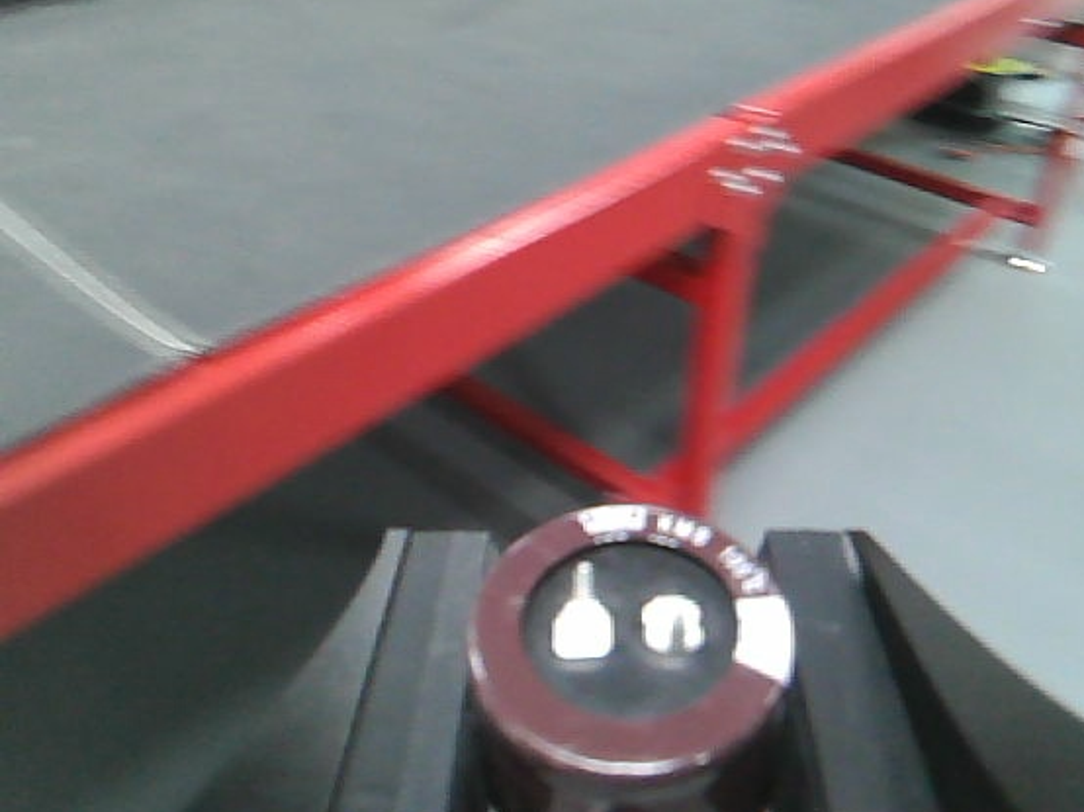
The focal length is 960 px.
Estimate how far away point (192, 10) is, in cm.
114.5
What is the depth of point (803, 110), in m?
1.066
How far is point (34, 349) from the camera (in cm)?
59.9
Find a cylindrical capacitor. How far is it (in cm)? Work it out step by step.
Position in the image: (632, 642)
Edge pixels: (472, 672), (791, 672)
Size in the image = 791 - 472 = 319 px
Actual size ≈ 3.0 cm
Depth = focal length · actual size / size in the image = 960 · 3.0 / 319 = 9.0 cm
